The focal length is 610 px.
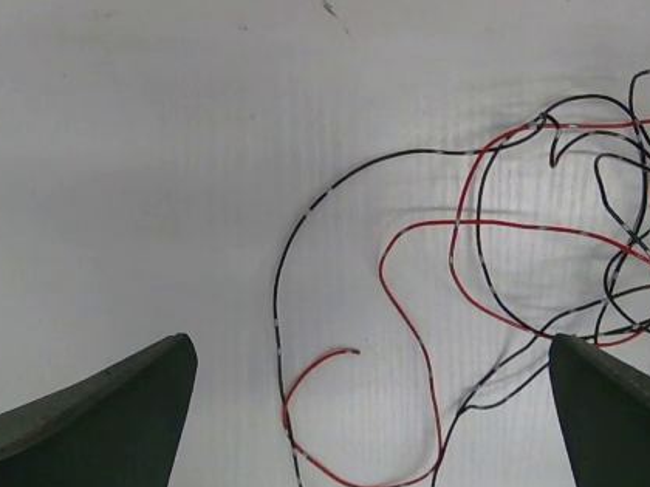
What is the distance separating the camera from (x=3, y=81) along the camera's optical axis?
24.9 cm

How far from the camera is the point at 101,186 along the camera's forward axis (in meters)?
0.253

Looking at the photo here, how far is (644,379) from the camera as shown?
105mm

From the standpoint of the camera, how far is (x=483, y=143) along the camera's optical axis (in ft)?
0.805

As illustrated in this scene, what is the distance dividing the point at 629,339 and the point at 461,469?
0.308 feet

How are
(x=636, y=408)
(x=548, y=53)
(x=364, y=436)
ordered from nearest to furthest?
(x=636, y=408)
(x=548, y=53)
(x=364, y=436)

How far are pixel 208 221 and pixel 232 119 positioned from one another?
4.2cm

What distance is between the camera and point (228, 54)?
0.802 feet

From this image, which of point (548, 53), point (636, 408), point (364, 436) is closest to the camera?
point (636, 408)

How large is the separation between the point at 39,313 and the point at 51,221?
0.039 m

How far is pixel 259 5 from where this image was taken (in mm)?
241

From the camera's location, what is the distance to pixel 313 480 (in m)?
0.269

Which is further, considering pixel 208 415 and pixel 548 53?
pixel 208 415

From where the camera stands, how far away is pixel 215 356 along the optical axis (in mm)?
262

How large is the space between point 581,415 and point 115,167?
0.658 feet

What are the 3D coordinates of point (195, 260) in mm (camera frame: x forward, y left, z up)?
(256, 55, -7)

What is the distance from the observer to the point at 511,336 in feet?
0.840

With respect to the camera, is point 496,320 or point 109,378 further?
point 496,320

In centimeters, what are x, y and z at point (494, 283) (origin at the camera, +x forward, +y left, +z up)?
(25.3, -7.0, -1.7)

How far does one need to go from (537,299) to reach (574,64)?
0.097 m

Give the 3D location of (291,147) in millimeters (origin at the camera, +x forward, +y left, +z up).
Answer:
(248, 15, 38)

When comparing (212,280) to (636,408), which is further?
(212,280)

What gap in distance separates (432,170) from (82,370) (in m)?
0.170
